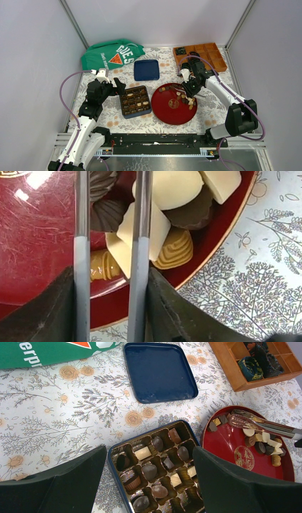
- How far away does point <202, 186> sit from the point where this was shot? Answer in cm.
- 20.2 cm
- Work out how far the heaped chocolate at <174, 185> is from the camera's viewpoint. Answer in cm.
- 19.9 cm
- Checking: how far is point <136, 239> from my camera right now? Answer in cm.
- 12.8 cm
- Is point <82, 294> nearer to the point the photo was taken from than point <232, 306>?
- yep
